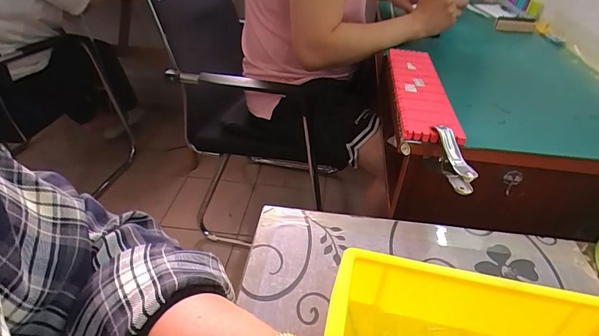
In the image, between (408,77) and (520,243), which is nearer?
(520,243)

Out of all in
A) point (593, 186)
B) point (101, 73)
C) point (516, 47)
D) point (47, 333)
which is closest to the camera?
point (47, 333)

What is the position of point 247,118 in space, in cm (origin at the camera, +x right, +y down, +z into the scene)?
(-15.7, -14.8, 110.1)

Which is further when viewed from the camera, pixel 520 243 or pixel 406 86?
pixel 406 86

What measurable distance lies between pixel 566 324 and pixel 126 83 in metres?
2.047

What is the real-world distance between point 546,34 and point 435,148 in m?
0.622

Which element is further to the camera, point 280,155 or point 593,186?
point 280,155

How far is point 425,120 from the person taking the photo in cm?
51.1

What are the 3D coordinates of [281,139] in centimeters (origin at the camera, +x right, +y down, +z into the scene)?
(-5.2, -8.4, 108.1)

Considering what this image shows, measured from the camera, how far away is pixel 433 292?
1.122 ft

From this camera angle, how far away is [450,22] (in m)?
0.739

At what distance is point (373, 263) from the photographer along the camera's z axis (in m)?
0.340

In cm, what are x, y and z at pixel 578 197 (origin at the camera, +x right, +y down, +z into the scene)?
(39.2, 4.1, 51.3)

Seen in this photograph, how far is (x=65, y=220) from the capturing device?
0.815 feet

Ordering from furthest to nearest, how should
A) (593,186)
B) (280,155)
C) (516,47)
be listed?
(280,155) → (516,47) → (593,186)

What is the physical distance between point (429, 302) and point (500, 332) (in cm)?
7.4

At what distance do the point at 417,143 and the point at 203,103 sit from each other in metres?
0.776

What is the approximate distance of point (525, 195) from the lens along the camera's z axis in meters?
0.533

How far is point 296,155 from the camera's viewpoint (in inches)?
43.61

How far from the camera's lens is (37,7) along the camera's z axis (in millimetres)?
1197

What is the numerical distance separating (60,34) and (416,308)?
175.2 cm

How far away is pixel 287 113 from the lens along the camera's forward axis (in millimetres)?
995

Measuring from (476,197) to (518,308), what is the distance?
242mm
